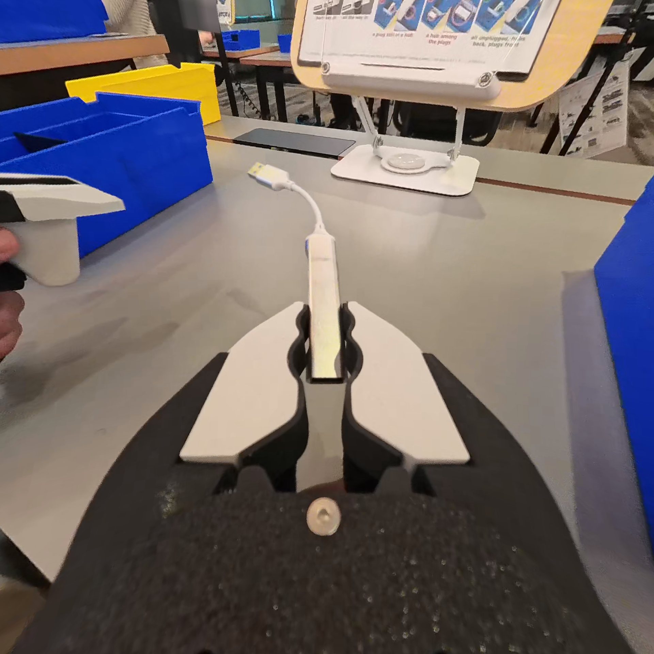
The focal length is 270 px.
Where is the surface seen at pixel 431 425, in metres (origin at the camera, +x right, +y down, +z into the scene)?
(0.027, 0.025, 0.070)

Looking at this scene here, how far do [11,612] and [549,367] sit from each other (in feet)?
1.363

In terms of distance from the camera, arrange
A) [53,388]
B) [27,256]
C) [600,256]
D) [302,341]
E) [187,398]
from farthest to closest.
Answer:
[600,256], [53,388], [27,256], [302,341], [187,398]

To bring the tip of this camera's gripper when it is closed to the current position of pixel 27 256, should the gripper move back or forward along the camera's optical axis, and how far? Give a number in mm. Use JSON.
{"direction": "forward", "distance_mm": 20}

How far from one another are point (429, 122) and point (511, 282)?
5.384ft

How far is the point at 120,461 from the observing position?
0.202 ft

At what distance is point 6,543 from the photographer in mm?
210

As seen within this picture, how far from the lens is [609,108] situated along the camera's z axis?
1.546 m

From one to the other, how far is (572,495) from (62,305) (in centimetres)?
42.5

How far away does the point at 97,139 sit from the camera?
284 millimetres

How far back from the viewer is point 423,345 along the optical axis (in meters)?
0.226

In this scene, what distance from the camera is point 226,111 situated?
130.75 inches

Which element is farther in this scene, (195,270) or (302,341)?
(195,270)

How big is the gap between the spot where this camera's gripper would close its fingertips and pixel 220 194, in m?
0.374

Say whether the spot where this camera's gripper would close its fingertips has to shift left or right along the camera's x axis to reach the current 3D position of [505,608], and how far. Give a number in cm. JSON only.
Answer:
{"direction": "right", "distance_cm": 2.6}

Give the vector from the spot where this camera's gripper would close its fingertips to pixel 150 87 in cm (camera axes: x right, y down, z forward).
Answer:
(-34.2, -45.6, 38.9)

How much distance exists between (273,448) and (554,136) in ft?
8.993

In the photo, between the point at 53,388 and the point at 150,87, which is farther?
the point at 150,87

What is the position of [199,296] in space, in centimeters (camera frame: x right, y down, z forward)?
(-12.6, -3.0, 27.0)

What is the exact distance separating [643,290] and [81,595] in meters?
0.313

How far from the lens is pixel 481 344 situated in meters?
0.224

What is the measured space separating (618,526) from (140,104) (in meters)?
0.677

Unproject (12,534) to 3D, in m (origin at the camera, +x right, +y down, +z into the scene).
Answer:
(-0.169, 0.112, 0.148)

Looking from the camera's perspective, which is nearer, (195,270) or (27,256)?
(27,256)

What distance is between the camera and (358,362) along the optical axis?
3.59 inches

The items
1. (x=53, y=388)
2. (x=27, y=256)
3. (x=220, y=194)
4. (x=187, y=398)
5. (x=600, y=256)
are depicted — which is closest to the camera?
(x=187, y=398)

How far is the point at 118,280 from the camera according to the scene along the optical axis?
11.39 inches
